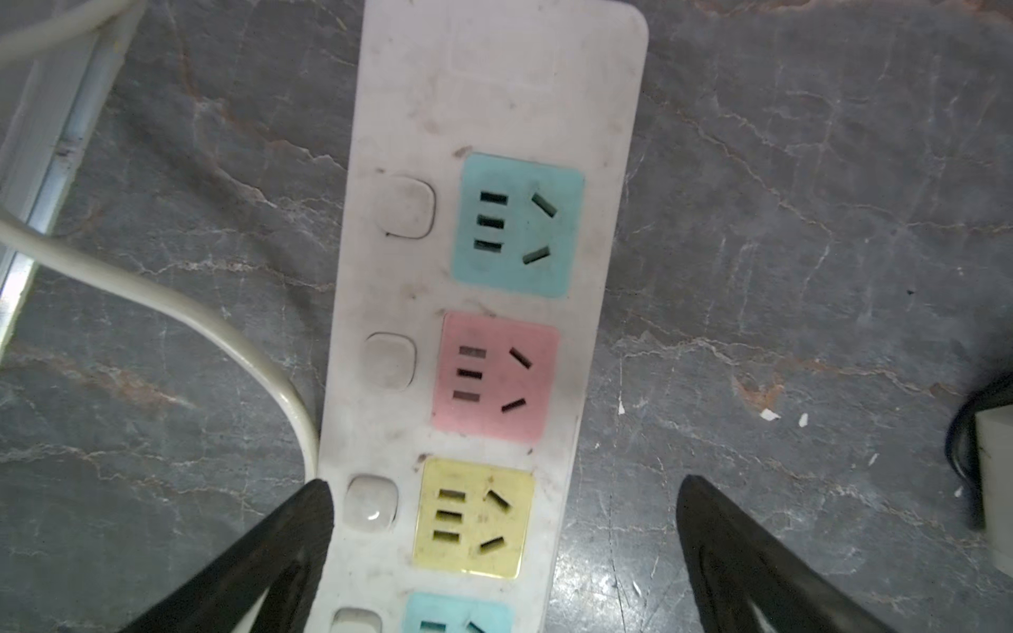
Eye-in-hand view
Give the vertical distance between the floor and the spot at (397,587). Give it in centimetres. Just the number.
3
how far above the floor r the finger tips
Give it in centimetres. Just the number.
4
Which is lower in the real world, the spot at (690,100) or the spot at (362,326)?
spot at (690,100)
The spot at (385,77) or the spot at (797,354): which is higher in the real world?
spot at (385,77)
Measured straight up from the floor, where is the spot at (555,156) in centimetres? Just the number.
3
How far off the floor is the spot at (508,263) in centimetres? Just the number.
3
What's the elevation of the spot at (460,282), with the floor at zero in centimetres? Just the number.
3
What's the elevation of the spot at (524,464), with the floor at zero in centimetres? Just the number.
3
